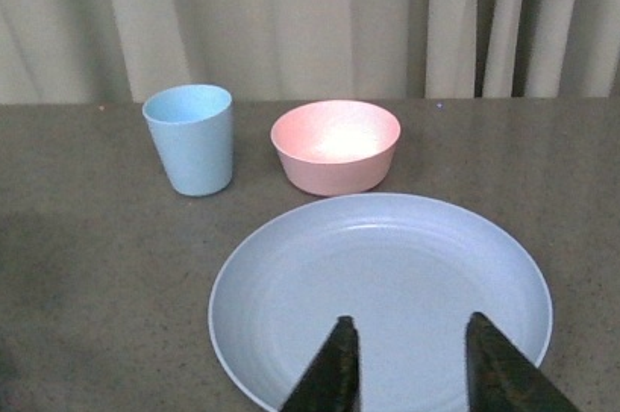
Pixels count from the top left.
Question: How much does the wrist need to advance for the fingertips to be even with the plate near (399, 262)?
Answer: 30 cm or so.

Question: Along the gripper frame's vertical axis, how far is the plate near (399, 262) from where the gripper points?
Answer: The gripper should go 21 cm down.

